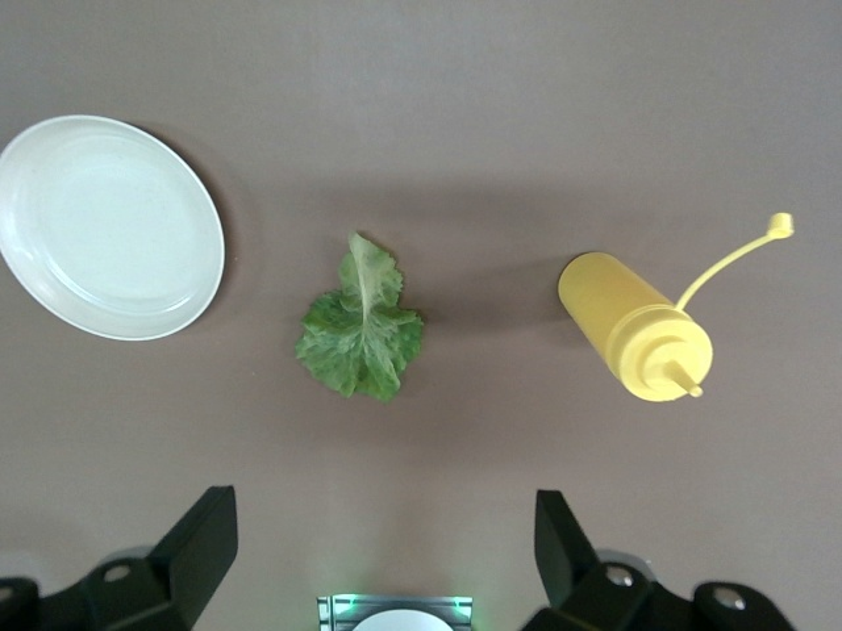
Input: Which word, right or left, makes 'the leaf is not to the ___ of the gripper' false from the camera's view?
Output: left
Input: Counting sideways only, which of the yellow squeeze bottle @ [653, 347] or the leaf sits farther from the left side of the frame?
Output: the yellow squeeze bottle
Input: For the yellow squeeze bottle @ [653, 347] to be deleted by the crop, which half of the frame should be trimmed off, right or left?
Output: right
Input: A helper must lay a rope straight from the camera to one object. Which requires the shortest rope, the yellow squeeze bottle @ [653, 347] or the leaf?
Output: the yellow squeeze bottle
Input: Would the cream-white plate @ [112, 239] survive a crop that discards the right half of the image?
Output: yes
